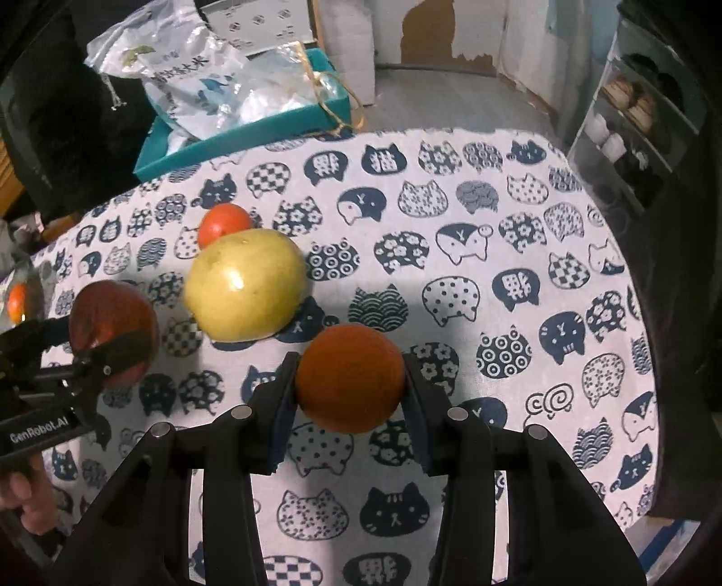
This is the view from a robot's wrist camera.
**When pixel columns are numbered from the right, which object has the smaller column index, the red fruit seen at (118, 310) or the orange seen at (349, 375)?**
the orange

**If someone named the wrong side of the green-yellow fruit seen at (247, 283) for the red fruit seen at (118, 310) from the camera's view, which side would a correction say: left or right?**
left

